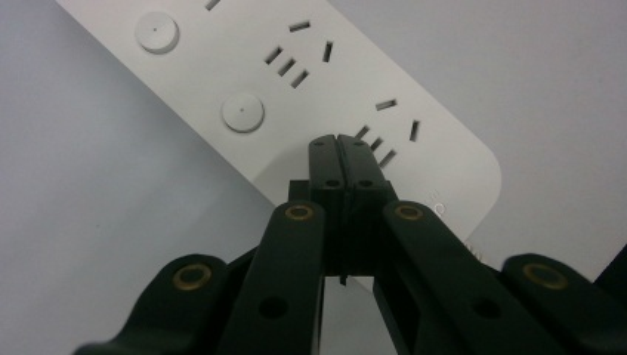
Before I do anything, I need to know how wide the round button @ (157, 28) is. (in inches)
0.6 in
Estimate the real-world distance between the round button @ (157, 28) and the power strip @ (272, 77).
1. 1.7 in 2. 0.9 in
1. 1.7 in
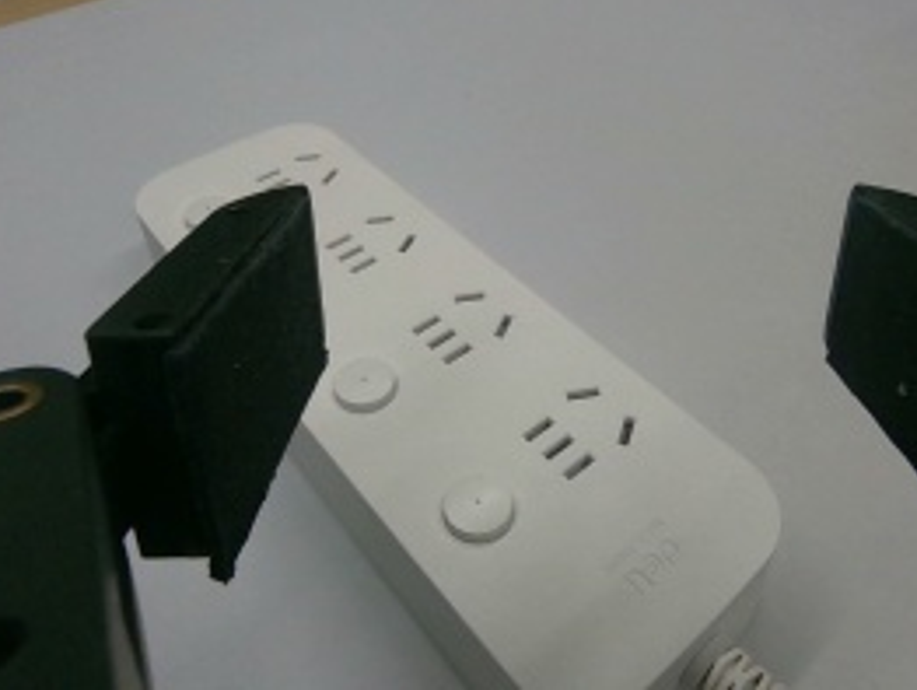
Estimate the real-world distance between the round button @ (477, 506) and the power strip @ (565, 523). (in inches)
0.7 in
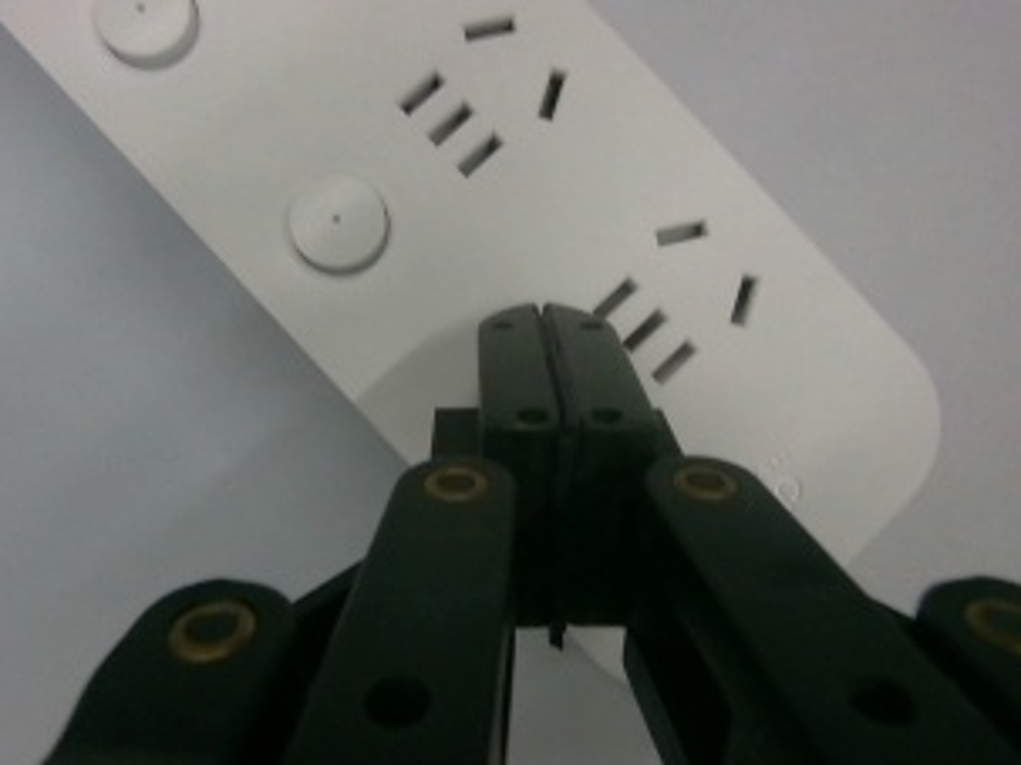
Estimate the real-world distance between the power strip @ (432, 160) and the round button @ (338, 210). (in inches)
0.6 in
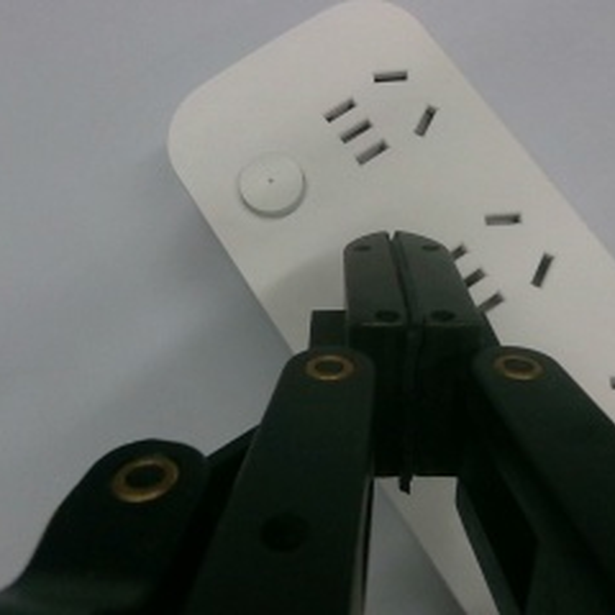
Estimate the real-world distance between the power strip @ (342, 142) and the round button @ (270, 178). (in inches)
0.7 in
